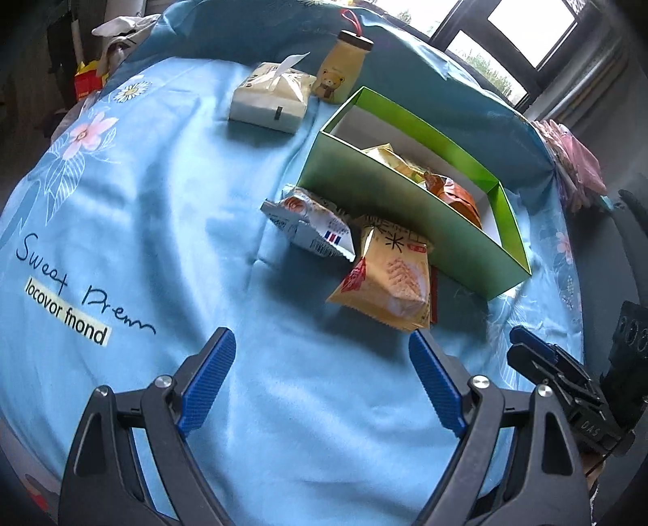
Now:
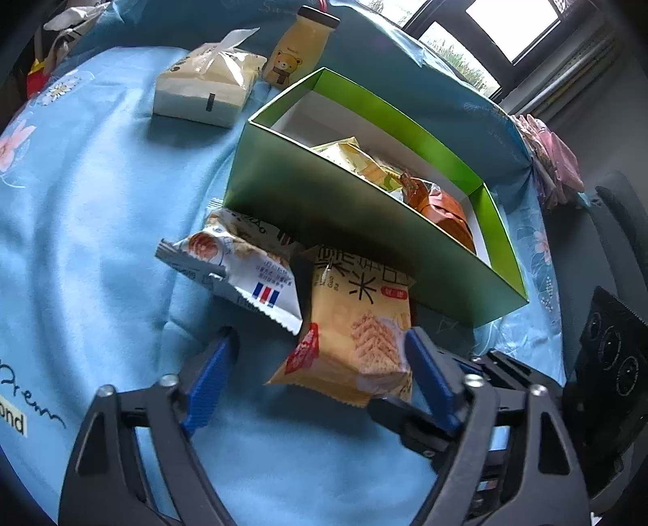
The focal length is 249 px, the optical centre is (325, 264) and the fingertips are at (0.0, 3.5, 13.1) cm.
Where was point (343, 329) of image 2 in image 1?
[381, 265]
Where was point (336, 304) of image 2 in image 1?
[376, 250]
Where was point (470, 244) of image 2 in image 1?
[476, 222]
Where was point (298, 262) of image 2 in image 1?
[351, 225]
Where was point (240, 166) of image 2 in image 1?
[311, 161]
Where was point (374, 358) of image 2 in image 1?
[401, 288]
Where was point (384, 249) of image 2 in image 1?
[411, 221]
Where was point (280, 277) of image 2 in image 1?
[341, 228]
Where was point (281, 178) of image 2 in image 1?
[339, 170]
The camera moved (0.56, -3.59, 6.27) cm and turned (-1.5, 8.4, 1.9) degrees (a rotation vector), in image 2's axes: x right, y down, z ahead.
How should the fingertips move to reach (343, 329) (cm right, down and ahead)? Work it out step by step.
Match in image 1: (381, 265)
Lens distortion: small
Without the rotation = (381, 265) rotated by (1.5, -8.4, -1.9) degrees = (344, 257)
Shift in y = 257 - 329 = -72 px
Pixels from centre = 257 - 264 = -7 px
Depth = (focal length * move down - pixels from centre * move ahead) / shift = (249 * (-3.59) - (-7) * 6.27) / (-72) = (-893.91 - (-43.89)) / (-72) = -850.02 / (-72) = 11.8 cm
Right of the camera = (x - centre x) * depth / focal length = (343 - 325) * 11.8 / 249 = 0.9 cm
Down from the camera = (y - centre y) * depth / focal length = (329 - 264) * 11.8 / 249 = 3.1 cm
From the fingertips = (right, down, depth) - fingertips = (0.9, 3.1, 11.8) - (0.0, 3.5, 13.1) = (0.9, -0.4, -1.3) cm
Is that point where the fingertips would close? yes
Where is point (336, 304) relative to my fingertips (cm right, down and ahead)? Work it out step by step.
Match in image 1: (376, 250)
Lens distortion: small
Without the rotation = (376, 250) rotated by (1.5, -8.4, -1.9) degrees = (338, 243)
Shift in y = 243 - 304 = -61 px
Pixels from centre = 243 - 264 = -21 px
Depth = (focal length * move down - pixels from centre * move ahead) / shift = (249 * (-3.59) - (-21) * 6.27) / (-61) = (-893.91 - (-131.67)) / (-61) = -762.24 / (-61) = 12.5 cm
Right of the camera = (x - centre x) * depth / focal length = (336 - 325) * 12.5 / 249 = 0.6 cm
Down from the camera = (y - centre y) * depth / focal length = (304 - 264) * 12.5 / 249 = 2.0 cm
From the fingertips = (right, down, depth) - fingertips = (0.6, 2.0, 12.5) - (0.0, 3.5, 13.1) = (0.6, -1.5, -0.6) cm
Is that point where the fingertips would close? maybe
